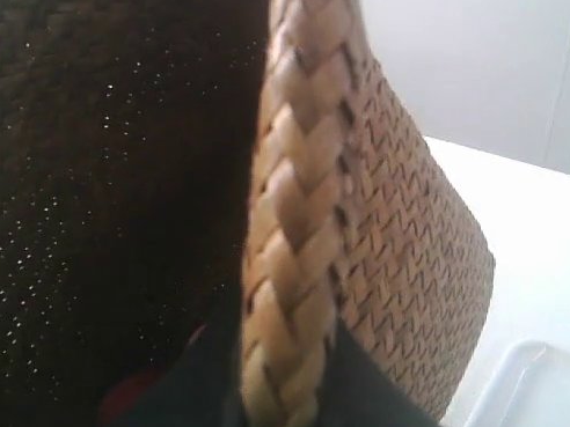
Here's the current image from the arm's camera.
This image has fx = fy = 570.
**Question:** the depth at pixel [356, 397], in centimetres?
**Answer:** Approximately 7.8 cm.

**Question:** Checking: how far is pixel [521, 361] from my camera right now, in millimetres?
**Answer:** The camera is 445 mm from pixel [521, 361].

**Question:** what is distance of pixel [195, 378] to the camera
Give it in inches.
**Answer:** 3.2 in, roughly.

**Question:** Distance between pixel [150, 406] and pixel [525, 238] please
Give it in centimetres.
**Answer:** Around 54.1 cm, point to point.

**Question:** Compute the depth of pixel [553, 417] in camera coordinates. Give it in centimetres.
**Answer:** It's 40.7 cm away.

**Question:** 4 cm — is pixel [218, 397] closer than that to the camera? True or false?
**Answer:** false

